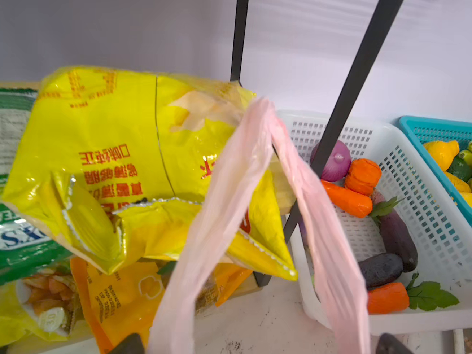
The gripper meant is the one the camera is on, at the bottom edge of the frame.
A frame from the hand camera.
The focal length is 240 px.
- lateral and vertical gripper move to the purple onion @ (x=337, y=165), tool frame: right by 0.139 m, then down by 0.040 m
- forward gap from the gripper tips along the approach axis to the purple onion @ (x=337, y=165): 0.358 m
